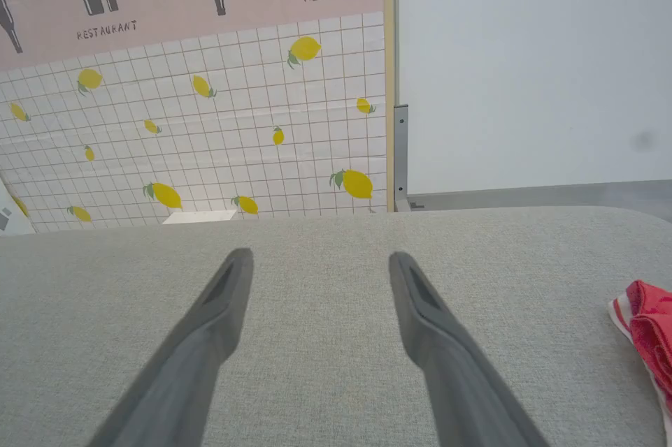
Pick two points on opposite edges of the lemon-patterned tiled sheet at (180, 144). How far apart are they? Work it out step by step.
Real size ≈ 47.6 cm
Opposite edges: (168, 42), (188, 210)
Apparent size = sqrt((188 - 168)^2 + (210 - 42)^2) = 169 px
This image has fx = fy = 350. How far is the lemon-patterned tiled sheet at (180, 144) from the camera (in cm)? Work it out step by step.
Depth = focal length * real size / apparent size = 350 * 47.6 / 169 = 98.6 cm
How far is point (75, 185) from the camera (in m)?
1.11
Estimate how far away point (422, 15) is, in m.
0.92
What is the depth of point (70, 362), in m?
0.29
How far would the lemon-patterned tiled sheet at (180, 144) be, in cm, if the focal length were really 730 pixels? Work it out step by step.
Depth = focal length * real size / apparent size = 730 * 47.6 / 169 = 205.6 cm
